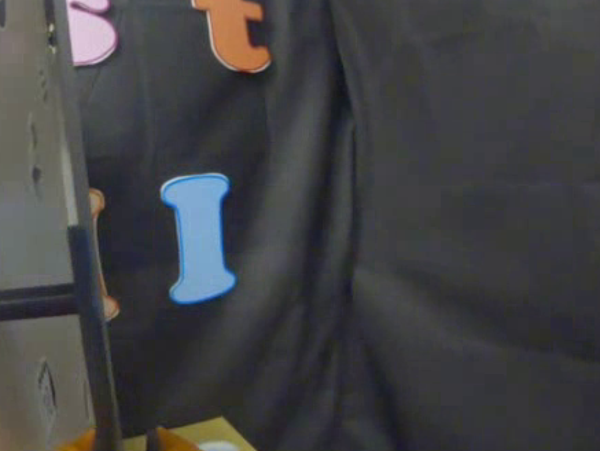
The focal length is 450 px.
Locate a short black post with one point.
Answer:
(26,303)

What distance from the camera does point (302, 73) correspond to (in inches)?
39.68

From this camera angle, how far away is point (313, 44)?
3.370ft

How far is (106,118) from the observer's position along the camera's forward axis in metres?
0.745

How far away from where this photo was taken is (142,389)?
764 millimetres

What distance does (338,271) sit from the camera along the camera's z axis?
1.013 metres

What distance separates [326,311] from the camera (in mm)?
995

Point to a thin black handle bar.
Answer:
(95,349)
